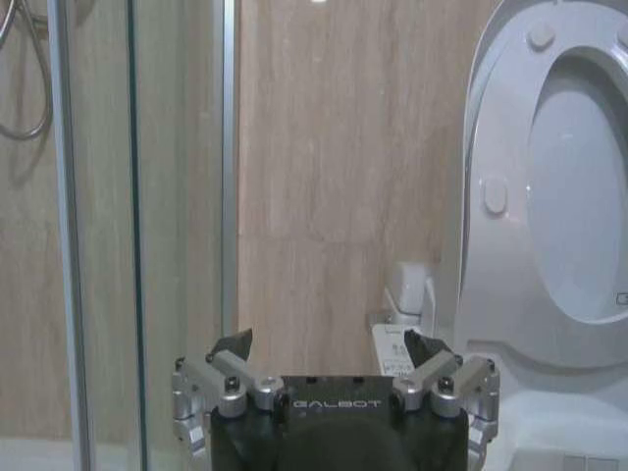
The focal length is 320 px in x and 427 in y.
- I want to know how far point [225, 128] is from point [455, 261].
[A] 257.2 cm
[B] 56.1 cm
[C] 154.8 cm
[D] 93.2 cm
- [B]
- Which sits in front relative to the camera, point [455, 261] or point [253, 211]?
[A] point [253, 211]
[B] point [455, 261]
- [B]
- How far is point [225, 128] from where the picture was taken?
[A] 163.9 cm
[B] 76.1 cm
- [B]
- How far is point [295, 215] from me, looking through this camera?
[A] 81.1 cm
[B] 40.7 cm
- [A]
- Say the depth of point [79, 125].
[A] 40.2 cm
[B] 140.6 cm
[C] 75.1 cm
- [A]
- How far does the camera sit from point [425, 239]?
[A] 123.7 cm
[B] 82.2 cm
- [B]
